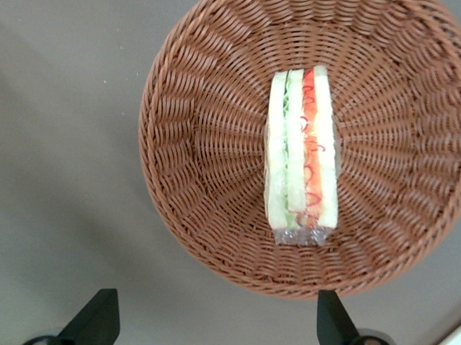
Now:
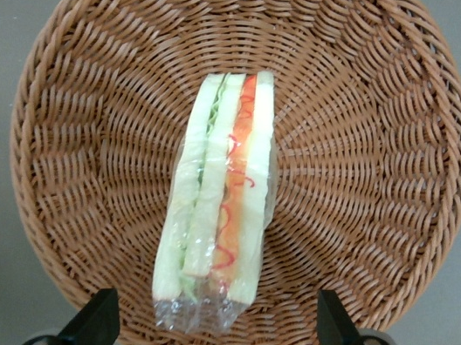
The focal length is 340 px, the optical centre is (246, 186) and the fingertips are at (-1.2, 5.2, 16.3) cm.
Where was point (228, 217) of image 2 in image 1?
[311, 172]
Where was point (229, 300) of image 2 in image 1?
[320, 226]
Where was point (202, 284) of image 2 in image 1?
[302, 217]
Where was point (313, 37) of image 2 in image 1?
[352, 32]
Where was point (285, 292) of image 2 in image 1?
[345, 235]
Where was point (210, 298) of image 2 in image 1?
[309, 225]
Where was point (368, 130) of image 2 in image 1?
[402, 100]
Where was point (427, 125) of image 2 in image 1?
[449, 91]
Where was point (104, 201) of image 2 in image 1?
[200, 178]
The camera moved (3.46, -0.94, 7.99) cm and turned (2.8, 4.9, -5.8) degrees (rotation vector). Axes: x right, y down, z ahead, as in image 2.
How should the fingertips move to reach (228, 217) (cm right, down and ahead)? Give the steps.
In image 1: (311, 172)
Lens distortion: small
With the camera's turn undone = (311, 172) rotated by (-2.8, -4.9, 5.8) degrees = (282, 194)
Parallax in x = 282 − 228 = 54 px
Pixels from centre = 282 − 246 = 36 px
Depth = (focal length × move right − pixels from centre × move ahead) ÷ parallax = (340 × 3.46 − 36 × 7.99) ÷ 54 = (1176.4 − 287.64) ÷ 54 = 888.76 ÷ 54 = 16.5 cm
Right of the camera = (x − centre x) × depth ÷ focal length = (228 − 246) × 16.5 ÷ 340 = -0.9 cm
Down from the camera = (y − centre y) × depth ÷ focal length = (217 − 186) × 16.5 ÷ 340 = 1.5 cm
Offset = (right, down, depth) − fingertips = (-0.9, 1.5, 16.5) − (-1.2, 5.2, 16.3) = (0.3, -3.7, 0.2) cm
Between the fingers? no
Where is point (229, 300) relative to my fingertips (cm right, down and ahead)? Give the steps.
In image 1: (320, 226)
Lens distortion: small
With the camera's turn undone = (320, 226) rotated by (-2.8, -4.9, 5.8) degrees = (285, 248)
Parallax in x = 285 − 229 = 56 px
Pixels from centre = 285 − 246 = 39 px
Depth = (focal length × move right − pixels from centre × move ahead) ÷ parallax = (340 × 3.46 − 39 × 7.99) ÷ 56 = (1176.4 − 311.61) ÷ 56 = 864.79 ÷ 56 = 15.4 cm
Right of the camera = (x − centre x) × depth ÷ focal length = (229 − 246) × 15.4 ÷ 340 = -0.8 cm
Down from the camera = (y − centre y) × depth ÷ focal length = (300 − 186) × 15.4 ÷ 340 = 5.2 cm
Offset = (right, down, depth) − fingertips = (-0.8, 5.2, 15.4) − (-1.2, 5.2, 16.3) = (0.4, 0.0, -0.9) cm
Between the fingers? yes
